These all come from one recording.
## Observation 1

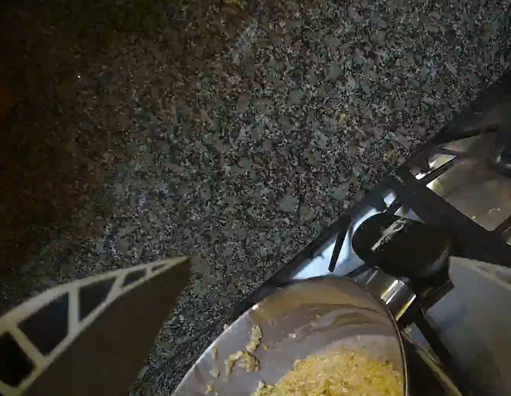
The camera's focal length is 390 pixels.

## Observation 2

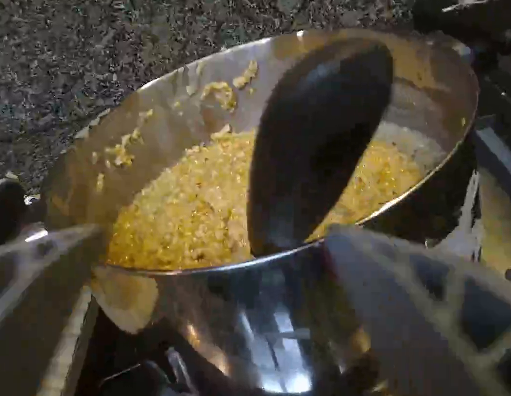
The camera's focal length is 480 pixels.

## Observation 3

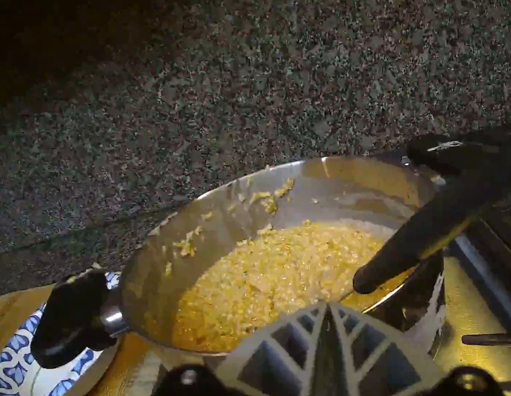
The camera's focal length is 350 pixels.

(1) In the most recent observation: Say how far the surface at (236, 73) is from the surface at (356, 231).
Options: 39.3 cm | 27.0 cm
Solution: 39.3 cm
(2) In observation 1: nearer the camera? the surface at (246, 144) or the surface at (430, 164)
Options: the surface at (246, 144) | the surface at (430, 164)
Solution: the surface at (430, 164)
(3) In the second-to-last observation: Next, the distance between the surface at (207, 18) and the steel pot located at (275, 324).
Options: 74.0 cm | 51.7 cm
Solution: 51.7 cm
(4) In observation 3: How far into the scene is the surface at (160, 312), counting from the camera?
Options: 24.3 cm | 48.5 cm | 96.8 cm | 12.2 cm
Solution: 24.3 cm
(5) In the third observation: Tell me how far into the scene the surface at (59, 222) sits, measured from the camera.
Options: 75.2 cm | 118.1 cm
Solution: 75.2 cm
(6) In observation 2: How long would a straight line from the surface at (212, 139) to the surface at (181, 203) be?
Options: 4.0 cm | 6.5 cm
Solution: 6.5 cm
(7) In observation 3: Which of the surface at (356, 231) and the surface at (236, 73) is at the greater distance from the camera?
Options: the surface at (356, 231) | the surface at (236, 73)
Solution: the surface at (236, 73)
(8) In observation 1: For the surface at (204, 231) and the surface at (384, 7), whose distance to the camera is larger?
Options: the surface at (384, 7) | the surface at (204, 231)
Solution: the surface at (204, 231)
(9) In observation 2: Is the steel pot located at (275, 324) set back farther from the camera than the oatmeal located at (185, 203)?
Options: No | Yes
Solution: No
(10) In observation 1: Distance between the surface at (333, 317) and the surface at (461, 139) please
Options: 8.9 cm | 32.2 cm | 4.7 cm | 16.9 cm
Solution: 32.2 cm
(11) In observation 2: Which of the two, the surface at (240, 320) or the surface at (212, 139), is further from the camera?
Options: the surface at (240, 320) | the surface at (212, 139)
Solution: the surface at (212, 139)
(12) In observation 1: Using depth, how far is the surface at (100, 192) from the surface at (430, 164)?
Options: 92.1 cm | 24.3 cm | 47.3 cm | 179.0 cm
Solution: 47.3 cm
